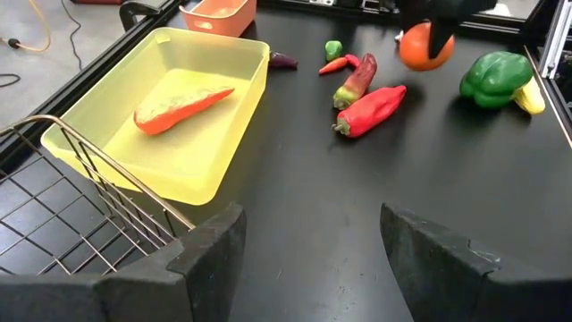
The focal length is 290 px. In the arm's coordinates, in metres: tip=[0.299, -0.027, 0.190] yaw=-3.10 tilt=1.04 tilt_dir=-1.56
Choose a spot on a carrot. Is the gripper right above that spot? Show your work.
Carrot: pixel (157, 116)
Spot straight below the gripper: below the picture
Gap right in the picture ~ -0.174 m
Gap up in the picture ~ 0.231 m
Picture right, in the arm's axes = (cos(yaw), sin(yaw)) = (cos(-3.10), sin(-3.10)) = (-0.999, -0.042)
Picture up, in the arm's axes = (-sin(yaw), cos(yaw)) = (0.042, -0.999)
Move = gap right * picture right + gap up * picture up = -0.174 * (-0.999, -0.042) + 0.231 * (0.042, -0.999) = (0.184, -0.223) m
Goal = tip + move = (0.299, -0.027) + (0.184, -0.223) = (0.483, -0.250) m
Distance to move = sqrt(0.184**2 + (-0.223)**2) = 0.289 m
Lined up (within 0.02 m)? 0.289 >= 0.02, so no
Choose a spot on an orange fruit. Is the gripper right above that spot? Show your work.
Orange fruit: pixel (414, 47)
Spot straight below the gripper: below the picture
Gap right in the picture ~ 0.183 m
Gap up in the picture ~ 0.355 m
Picture right, in the arm's axes = (cos(yaw), sin(yaw)) = (cos(-3.10), sin(-3.10)) = (-0.999, -0.042)
Picture up, in the arm's axes = (-sin(yaw), cos(yaw)) = (0.042, -0.999)
Move = gap right * picture right + gap up * picture up = 0.183 * (-0.999, -0.042) + 0.355 * (0.042, -0.999) = (-0.168, -0.362) m
Goal = tip + move = (0.299, -0.027) + (-0.168, -0.362) = (0.131, -0.389) m
Distance to move = sqrt((-0.168)**2 + (-0.362)**2) = 0.399 m
Lined up (within 0.02 m)? 0.399 >= 0.02, so no
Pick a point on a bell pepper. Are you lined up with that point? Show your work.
Bell pepper: pixel (499, 74)
Spot straight below the gripper: below the picture
Gap right in the picture ~ 0.293 m
Gap up in the picture ~ 0.301 m
Picture right, in the arm's axes = (cos(yaw), sin(yaw)) = (cos(-3.10), sin(-3.10)) = (-0.999, -0.042)
Picture up, in the arm's axes = (-sin(yaw), cos(yaw)) = (0.042, -0.999)
Move = gap right * picture right + gap up * picture up = 0.293 * (-0.999, -0.042) + 0.301 * (0.042, -0.999) = (-0.280, -0.313) m
Goal = tip + move = (0.299, -0.027) + (-0.280, -0.313) = (0.019, -0.340) m
Distance to move = sqrt((-0.280)**2 + (-0.313)**2) = 0.420 m
Lined up (within 0.02 m)? 0.420 >= 0.02, so no
